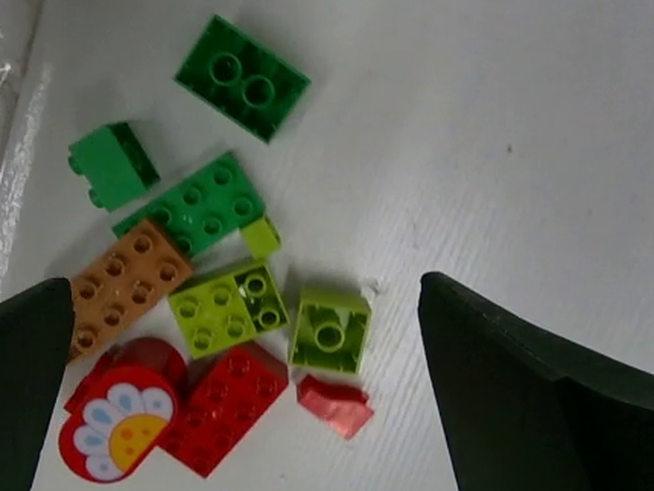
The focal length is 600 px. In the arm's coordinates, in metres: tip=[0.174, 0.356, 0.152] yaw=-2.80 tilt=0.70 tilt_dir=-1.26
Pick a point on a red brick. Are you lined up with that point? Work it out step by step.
Red brick: at (230, 403)
Going straight down, the gripper lands at: (248, 210)
Error right in the picture ≈ -0.011 m
Error up in the picture ≈ -0.087 m
Picture right, in the arm's axes = (cos(yaw), sin(yaw)) = (cos(-2.80), sin(-2.80)) = (-0.942, -0.335)
Picture up, in the arm's axes = (-sin(yaw), cos(yaw)) = (0.335, -0.942)
Move = error right * picture right + error up * picture up = -0.011 * (-0.942, -0.335) + (-0.087) * (0.335, -0.942) = (-0.019, 0.086) m
New position = tip + move = (0.174, 0.356) + (-0.019, 0.086) = (0.155, 0.442) m
Distance to move = sqrt((-0.019)^2 + 0.086^2) = 0.088 m
Lined up (within 0.02 m)? 0.088 >= 0.02, so no
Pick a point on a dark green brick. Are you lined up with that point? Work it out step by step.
Dark green brick: at (245, 78)
Going straight down, the gripper lands at: (248, 210)
Error right in the picture ≈ 0.000 m
Error up in the picture ≈ 0.056 m
Picture right, in the arm's axes = (cos(yaw), sin(yaw)) = (cos(-2.80), sin(-2.80)) = (-0.942, -0.335)
Picture up, in the arm's axes = (-sin(yaw), cos(yaw)) = (0.335, -0.942)
Move = error right * picture right + error up * picture up = 0.000 * (-0.942, -0.335) + 0.056 * (0.335, -0.942) = (0.019, -0.053) m
New position = tip + move = (0.174, 0.356) + (0.019, -0.053) = (0.193, 0.303) m
Distance to move = sqrt(0.019^2 + (-0.053)^2) = 0.056 m
Lined up (within 0.02 m)? 0.056 >= 0.02, so no
